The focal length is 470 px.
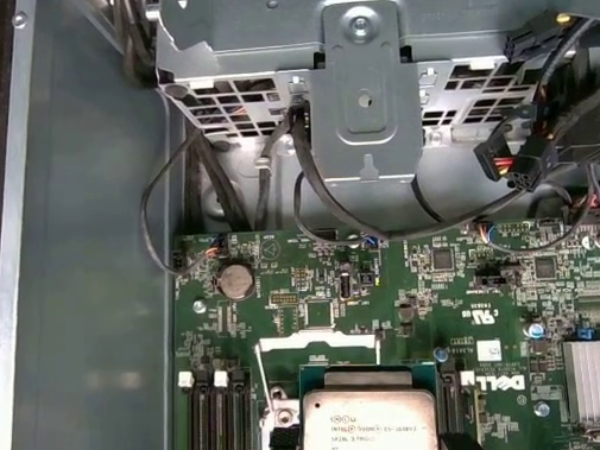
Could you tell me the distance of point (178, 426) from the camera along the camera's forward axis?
0.275 m

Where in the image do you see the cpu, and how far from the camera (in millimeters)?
(371, 449), 146 millimeters

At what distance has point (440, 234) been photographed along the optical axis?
0.909 feet

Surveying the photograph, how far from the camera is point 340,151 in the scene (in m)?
0.206

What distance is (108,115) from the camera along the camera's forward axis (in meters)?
0.226

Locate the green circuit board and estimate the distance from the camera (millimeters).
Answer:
(323, 292), 279 millimeters

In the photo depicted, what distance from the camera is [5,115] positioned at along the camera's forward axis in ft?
0.496

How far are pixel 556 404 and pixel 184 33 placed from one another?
26.7 cm

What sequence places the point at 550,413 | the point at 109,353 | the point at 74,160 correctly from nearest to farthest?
the point at 74,160, the point at 109,353, the point at 550,413

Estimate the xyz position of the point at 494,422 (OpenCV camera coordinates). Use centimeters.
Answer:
(10.9, 11.1, 25.9)

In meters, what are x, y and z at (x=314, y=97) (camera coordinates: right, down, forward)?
(0.006, -0.057, 0.211)

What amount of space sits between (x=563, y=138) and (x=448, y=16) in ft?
0.247

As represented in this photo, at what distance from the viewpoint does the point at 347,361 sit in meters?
0.272

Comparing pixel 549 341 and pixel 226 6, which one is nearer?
pixel 226 6

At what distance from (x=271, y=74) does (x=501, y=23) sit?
10.6cm

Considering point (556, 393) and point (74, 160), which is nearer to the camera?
point (74, 160)

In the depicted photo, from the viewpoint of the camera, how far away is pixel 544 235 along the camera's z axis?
27.0cm

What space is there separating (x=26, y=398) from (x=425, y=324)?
7.84 inches

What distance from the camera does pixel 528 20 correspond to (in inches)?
7.74
